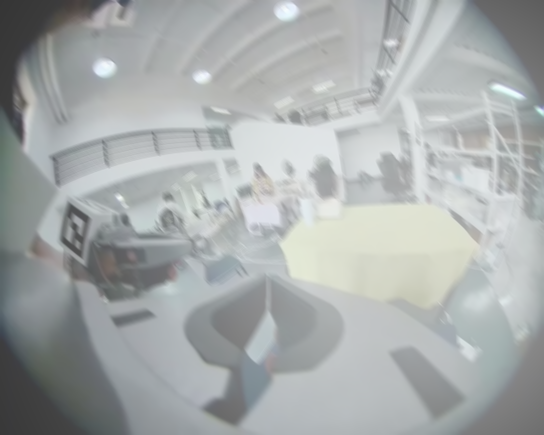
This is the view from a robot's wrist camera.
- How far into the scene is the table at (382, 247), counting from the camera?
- About 0.51 m from the camera.
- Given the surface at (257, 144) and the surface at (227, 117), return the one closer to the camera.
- The surface at (257, 144).
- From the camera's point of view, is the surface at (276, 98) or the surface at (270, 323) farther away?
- The surface at (276, 98) sits farther back.
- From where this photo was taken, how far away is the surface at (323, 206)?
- 0.99 m or so.
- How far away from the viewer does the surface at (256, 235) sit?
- That's 2.93 m.
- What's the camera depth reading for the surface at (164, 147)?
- Maybe 3.25 m.
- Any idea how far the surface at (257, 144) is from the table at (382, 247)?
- Just about 5.17 m.
